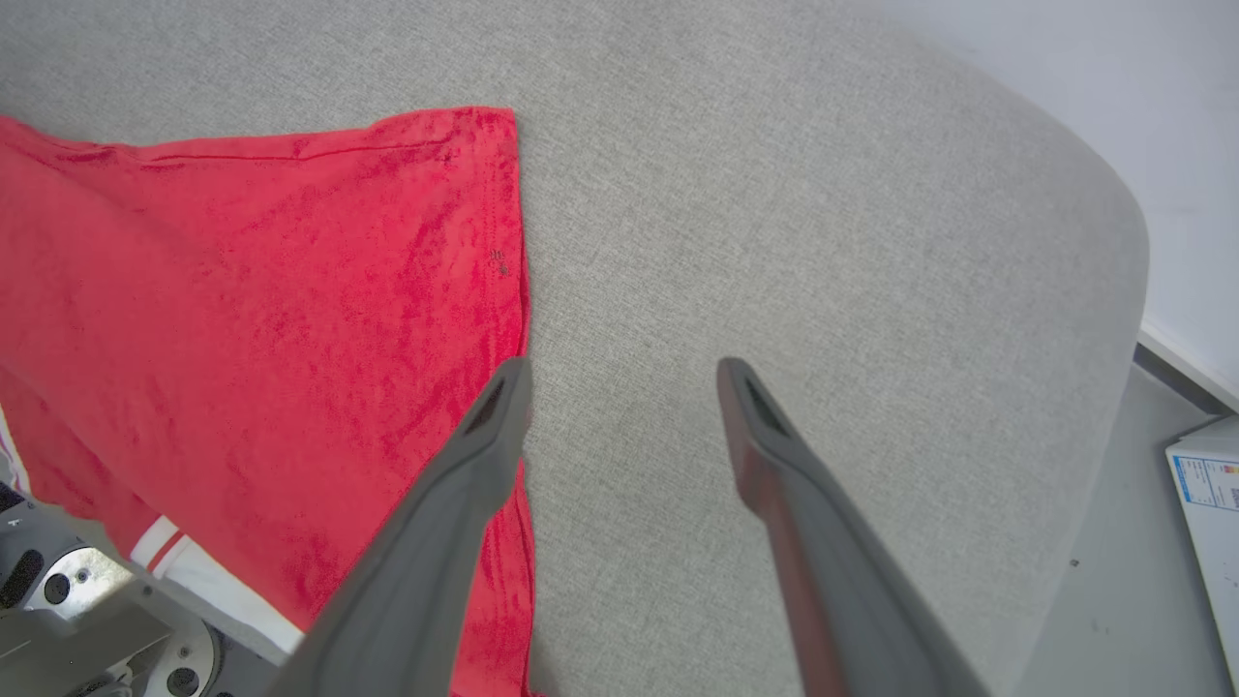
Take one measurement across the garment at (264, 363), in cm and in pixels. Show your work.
True size ≈ 22.6 cm
Edge pixels: (259, 137), (270, 605)
Apparent size = √((270 - 259)² + (605 - 137)²) = 468 px
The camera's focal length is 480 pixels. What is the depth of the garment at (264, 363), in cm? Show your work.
Distance = focal length · true size / apparent size = 480 · 22.6 / 468 = 23.2 cm
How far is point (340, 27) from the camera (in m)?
0.249
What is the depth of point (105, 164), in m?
0.229
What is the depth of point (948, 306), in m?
0.265
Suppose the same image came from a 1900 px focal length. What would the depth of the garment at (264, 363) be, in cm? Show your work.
Distance = focal length · true size / apparent size = 1900 · 22.6 / 468 = 91.8 cm
